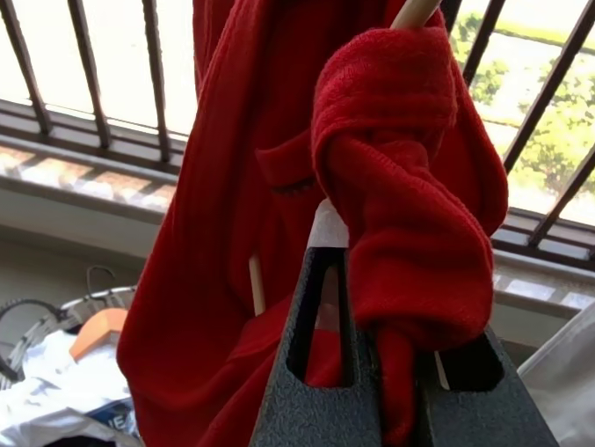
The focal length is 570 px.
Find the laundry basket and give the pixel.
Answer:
(22, 330)

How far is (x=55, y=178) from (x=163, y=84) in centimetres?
30.5

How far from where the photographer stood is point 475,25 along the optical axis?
83.2 centimetres

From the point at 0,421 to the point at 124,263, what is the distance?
1.550ft

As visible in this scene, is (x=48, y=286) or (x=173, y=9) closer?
(x=173, y=9)

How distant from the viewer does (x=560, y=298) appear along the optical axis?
3.456ft

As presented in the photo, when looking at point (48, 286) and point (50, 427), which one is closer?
point (50, 427)

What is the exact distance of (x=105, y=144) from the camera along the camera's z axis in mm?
1128

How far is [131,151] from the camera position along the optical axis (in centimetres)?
112.9

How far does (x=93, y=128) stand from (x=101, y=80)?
0.383 feet

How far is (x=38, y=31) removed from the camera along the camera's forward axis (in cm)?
101.5

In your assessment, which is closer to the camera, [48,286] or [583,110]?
[583,110]

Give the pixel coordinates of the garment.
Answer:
[401,171]

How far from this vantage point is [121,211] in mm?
1111

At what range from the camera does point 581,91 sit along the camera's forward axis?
868 mm

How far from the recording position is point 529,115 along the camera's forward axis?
2.990 feet

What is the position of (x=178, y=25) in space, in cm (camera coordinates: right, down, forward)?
(-18.9, -31.9, 93.5)

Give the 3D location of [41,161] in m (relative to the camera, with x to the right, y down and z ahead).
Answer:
(-0.501, -0.122, 1.148)

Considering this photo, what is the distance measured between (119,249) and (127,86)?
33.9 centimetres
